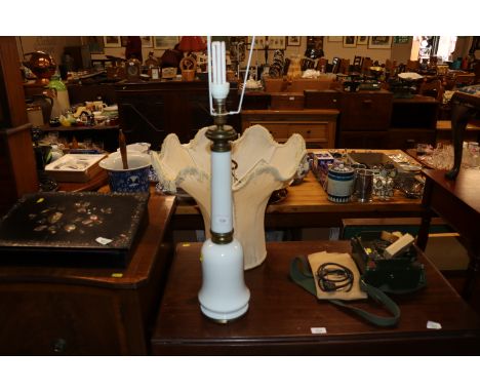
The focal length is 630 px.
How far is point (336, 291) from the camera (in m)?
1.632
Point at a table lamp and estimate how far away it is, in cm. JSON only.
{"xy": [223, 242], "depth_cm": 151.9}
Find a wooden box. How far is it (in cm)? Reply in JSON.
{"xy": [75, 167], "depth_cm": 223.7}
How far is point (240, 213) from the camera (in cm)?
169.5
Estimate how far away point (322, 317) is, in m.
1.581
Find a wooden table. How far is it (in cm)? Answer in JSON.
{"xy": [312, 207], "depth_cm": 229.9}
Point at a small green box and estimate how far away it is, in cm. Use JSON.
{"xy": [387, 268], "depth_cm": 163.5}
